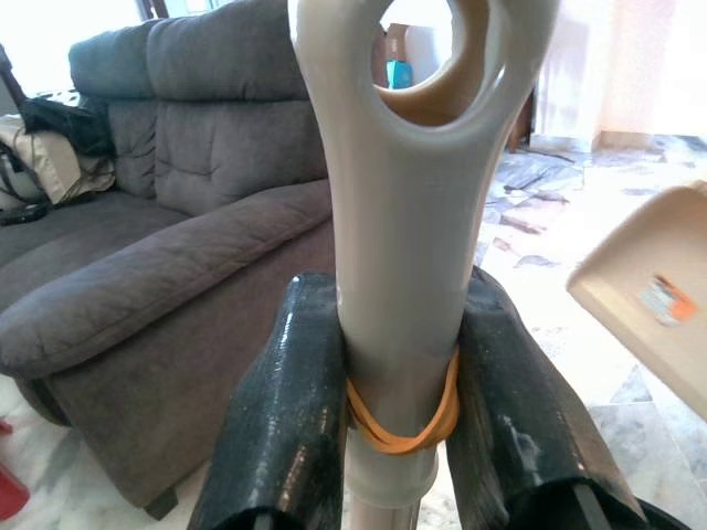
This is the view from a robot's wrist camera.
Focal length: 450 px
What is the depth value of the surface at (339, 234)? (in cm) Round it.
roughly 7 cm

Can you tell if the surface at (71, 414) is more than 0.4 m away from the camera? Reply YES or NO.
YES

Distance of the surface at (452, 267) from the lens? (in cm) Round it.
roughly 6 cm

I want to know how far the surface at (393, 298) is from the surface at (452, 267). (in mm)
roughly 9 mm

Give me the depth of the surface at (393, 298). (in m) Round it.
roughly 0.06 m

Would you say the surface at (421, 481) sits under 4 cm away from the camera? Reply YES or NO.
NO

